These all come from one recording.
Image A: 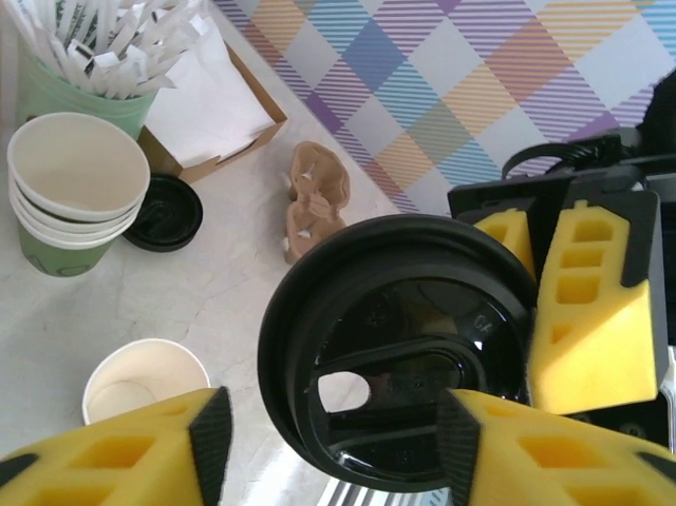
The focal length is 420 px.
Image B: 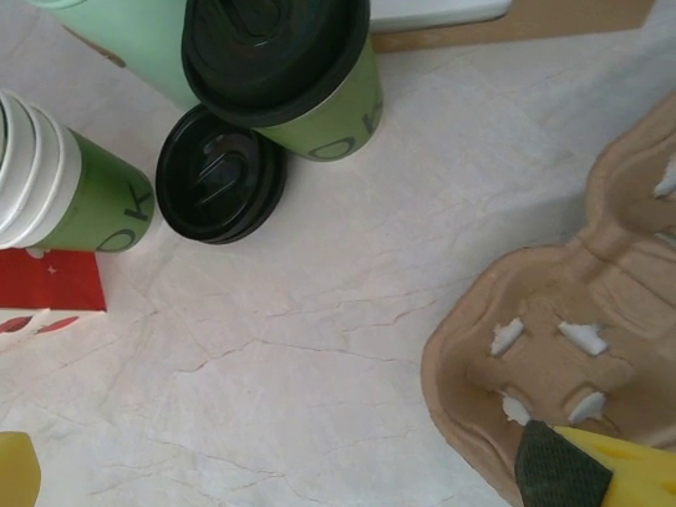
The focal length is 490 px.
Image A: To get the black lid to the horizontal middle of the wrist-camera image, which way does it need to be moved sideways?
right

